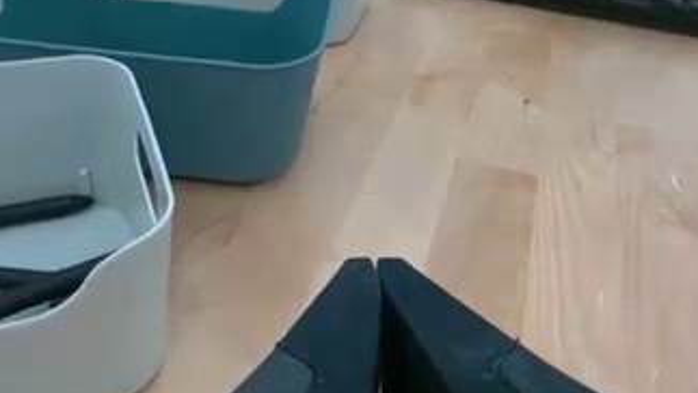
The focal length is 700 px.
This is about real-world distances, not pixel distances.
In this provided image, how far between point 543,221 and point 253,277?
15.8 centimetres

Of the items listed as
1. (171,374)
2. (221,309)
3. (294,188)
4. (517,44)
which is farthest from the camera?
(517,44)

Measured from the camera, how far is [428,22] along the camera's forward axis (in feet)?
1.920

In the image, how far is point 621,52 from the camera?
0.567m

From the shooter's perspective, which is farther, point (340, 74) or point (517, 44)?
point (517, 44)

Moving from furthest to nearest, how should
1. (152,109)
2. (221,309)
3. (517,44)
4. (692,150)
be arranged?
(517,44) → (692,150) → (152,109) → (221,309)

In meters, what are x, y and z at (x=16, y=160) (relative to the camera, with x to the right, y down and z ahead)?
(-0.155, -0.016, 0.316)

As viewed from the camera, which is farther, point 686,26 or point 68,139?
point 686,26

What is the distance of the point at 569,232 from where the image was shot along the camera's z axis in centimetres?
37.0

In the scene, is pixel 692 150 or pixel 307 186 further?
pixel 692 150

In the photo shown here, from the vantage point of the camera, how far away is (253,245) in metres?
0.337

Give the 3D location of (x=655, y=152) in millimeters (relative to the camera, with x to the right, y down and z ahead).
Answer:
(191, -28, 445)

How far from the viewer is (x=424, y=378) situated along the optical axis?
7.8cm

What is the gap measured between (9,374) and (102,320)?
3.3cm

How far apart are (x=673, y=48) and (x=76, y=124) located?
0.483 metres

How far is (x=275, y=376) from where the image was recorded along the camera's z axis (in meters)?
0.069

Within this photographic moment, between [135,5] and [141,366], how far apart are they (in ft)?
0.880

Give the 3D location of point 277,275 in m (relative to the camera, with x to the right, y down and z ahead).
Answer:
(-0.033, 0.036, 0.322)

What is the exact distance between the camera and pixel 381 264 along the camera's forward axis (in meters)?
0.106

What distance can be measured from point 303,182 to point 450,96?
0.148 meters

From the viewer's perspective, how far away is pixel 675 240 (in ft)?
1.227

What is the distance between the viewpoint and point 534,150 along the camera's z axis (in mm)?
434

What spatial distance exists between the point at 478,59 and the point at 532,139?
11.4cm
